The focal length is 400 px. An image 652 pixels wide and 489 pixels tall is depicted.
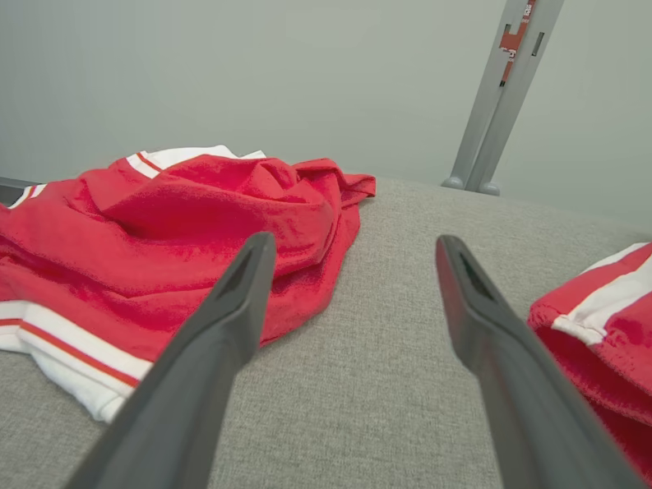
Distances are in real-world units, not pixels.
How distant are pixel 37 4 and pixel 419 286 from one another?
753 mm

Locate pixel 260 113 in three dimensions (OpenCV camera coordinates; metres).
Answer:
(-0.112, -0.227, 0.689)

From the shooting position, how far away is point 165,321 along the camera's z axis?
0.198 m

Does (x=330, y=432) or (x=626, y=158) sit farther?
(x=626, y=158)

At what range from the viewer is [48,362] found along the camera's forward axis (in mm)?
186

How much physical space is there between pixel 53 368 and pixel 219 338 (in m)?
0.155

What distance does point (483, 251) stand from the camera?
1.013 feet

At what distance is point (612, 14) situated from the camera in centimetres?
53.8

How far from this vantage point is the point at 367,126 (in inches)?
26.87

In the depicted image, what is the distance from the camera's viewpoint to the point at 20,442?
0.174 meters

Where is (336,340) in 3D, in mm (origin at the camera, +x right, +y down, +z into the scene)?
(7, 53, 227)

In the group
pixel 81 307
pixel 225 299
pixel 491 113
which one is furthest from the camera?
pixel 491 113

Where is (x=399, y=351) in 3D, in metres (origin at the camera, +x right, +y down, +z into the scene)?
(0.041, 0.059, 0.226)

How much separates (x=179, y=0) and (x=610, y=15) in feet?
2.098

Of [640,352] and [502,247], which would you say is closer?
[640,352]

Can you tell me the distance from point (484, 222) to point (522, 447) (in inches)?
12.43

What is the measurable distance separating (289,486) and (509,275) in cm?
20.5

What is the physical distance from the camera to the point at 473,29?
1.891 ft

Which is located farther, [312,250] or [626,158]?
[626,158]

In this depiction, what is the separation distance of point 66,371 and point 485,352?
184mm

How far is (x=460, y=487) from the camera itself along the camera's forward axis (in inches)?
6.86

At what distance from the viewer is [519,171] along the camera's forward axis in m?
0.699

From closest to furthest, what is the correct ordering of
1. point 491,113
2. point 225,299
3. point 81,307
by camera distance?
point 225,299 < point 81,307 < point 491,113
